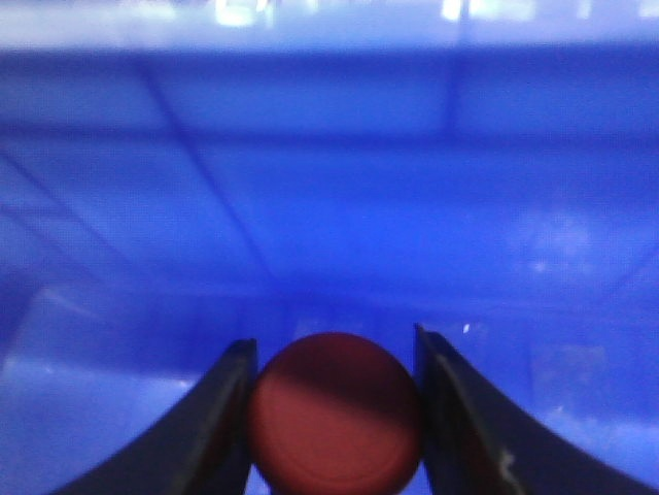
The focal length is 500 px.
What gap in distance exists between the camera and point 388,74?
10.5cm

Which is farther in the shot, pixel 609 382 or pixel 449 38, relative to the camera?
pixel 609 382

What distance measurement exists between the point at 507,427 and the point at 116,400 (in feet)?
0.648

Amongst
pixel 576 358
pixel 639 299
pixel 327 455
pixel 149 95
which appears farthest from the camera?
pixel 576 358

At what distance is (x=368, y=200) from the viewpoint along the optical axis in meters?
0.148

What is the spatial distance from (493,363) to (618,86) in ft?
0.453

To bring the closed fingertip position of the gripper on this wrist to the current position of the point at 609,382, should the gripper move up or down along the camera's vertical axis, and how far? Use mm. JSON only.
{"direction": "down", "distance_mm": 26}

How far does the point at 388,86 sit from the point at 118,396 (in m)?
0.190

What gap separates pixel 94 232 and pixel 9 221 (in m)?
0.032

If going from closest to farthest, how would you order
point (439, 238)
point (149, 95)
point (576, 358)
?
point (149, 95) → point (439, 238) → point (576, 358)

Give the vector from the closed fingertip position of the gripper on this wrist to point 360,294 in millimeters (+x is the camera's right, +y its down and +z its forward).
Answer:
(11, -7, 97)

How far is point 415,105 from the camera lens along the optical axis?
4.40 inches

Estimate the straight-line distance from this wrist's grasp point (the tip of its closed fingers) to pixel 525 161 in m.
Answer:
0.069

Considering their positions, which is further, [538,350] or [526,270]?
[538,350]

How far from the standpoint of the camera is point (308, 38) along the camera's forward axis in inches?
3.98

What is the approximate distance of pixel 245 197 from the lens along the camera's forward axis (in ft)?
0.509

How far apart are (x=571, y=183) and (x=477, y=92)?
0.042m

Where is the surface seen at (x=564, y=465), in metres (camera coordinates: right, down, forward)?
(0.030, 0.030, 0.066)

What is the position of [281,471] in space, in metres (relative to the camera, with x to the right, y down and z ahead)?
(-0.009, 0.042, 0.091)

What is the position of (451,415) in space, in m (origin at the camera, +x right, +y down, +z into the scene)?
(0.020, 0.031, 0.087)

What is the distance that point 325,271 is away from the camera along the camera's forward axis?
198 millimetres

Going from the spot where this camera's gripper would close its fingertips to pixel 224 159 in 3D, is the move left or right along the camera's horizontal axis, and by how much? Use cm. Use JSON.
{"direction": "left", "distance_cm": 3.0}

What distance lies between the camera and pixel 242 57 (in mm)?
105

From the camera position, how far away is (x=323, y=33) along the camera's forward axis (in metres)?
0.101

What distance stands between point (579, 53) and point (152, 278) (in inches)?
7.58

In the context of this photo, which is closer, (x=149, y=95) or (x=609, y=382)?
(x=149, y=95)

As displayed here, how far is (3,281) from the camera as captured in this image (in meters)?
0.235
